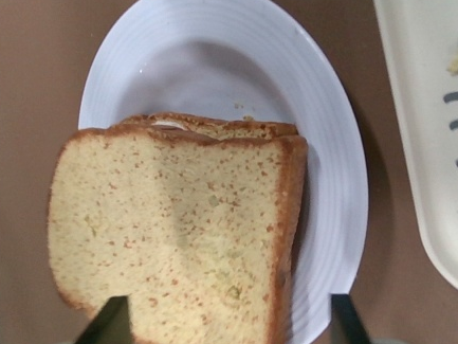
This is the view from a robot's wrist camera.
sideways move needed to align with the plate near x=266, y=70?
right 1.6 cm
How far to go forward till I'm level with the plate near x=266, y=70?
5.2 cm
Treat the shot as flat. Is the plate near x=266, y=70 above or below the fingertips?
above
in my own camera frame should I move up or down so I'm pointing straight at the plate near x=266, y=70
up
